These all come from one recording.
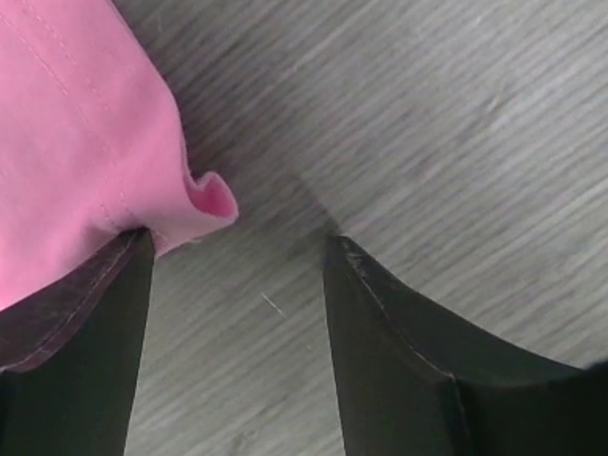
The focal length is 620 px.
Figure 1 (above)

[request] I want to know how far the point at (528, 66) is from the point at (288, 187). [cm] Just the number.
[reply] 6.0
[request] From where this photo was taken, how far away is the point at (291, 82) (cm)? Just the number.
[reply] 13.7
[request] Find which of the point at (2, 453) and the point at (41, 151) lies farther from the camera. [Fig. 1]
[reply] point at (41, 151)
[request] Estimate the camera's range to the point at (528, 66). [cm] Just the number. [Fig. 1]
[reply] 13.8
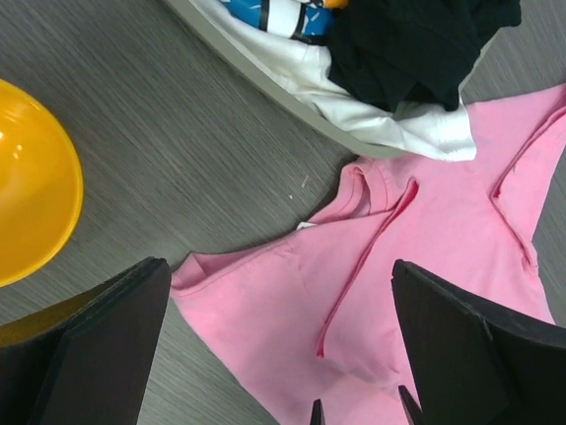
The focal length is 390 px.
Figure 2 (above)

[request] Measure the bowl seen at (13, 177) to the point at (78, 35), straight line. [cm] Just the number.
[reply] 9.9
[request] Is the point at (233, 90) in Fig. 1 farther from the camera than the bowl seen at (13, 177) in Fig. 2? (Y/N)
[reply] N
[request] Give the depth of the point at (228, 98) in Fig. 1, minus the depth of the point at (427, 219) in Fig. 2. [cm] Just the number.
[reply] -23.6
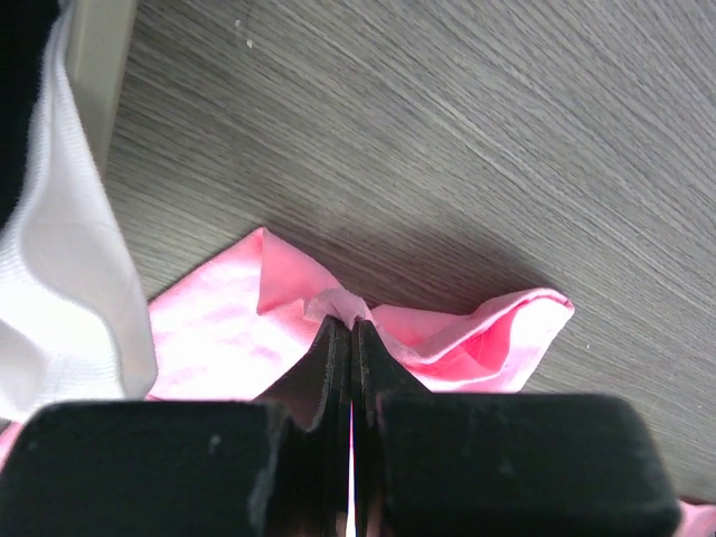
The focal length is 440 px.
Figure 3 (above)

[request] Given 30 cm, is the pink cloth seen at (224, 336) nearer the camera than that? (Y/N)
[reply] Y
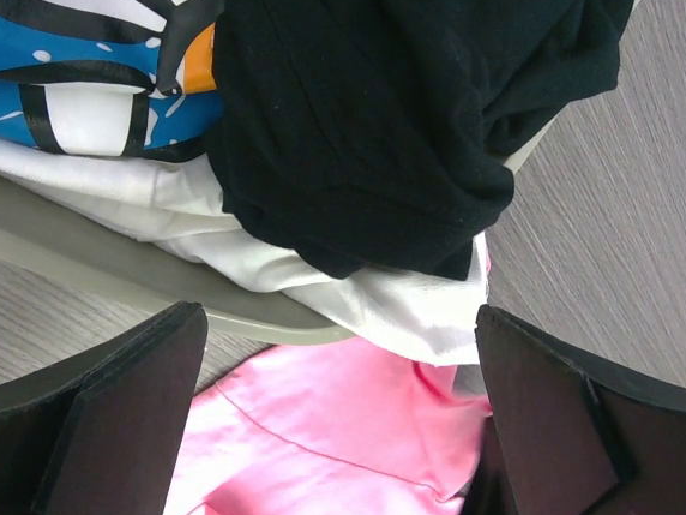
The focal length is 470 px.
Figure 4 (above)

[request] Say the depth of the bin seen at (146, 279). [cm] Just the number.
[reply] 15.8
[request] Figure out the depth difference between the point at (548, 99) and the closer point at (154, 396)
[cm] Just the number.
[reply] 6.1
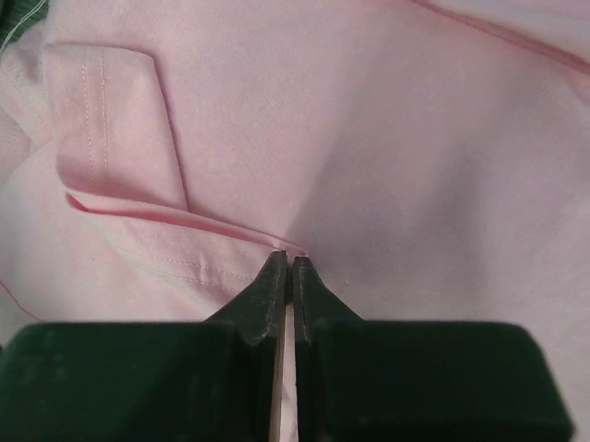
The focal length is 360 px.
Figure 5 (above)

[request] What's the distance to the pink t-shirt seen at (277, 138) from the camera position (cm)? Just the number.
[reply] 14.7
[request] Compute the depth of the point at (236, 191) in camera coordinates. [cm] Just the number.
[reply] 15.4
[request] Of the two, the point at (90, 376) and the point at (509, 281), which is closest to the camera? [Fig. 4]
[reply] point at (90, 376)
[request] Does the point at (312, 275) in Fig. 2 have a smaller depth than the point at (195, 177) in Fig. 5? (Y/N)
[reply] N
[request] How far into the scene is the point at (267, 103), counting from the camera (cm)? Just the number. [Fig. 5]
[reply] 14.6
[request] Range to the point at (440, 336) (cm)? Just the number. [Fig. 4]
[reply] 18.1
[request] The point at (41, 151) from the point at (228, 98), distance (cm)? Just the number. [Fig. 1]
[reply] 4.6
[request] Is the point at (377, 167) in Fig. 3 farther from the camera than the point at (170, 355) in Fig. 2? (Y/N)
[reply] N
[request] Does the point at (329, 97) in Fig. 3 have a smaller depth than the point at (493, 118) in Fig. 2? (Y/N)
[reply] Y
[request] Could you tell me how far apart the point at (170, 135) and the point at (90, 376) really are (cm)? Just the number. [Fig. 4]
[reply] 8.5
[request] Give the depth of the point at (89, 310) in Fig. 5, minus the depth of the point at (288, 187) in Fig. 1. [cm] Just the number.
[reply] 4.0
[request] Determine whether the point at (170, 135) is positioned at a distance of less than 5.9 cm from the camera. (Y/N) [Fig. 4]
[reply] N
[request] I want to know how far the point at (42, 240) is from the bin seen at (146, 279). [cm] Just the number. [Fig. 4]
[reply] 3.2
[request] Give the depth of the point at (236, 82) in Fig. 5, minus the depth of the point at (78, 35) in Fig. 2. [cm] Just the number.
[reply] -10.1
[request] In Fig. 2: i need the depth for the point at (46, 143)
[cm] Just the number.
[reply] 22.6
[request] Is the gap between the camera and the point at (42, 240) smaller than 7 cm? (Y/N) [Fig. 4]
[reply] N
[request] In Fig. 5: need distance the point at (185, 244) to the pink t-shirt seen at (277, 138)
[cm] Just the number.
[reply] 6.2
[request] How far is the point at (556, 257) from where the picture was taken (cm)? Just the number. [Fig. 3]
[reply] 22.0
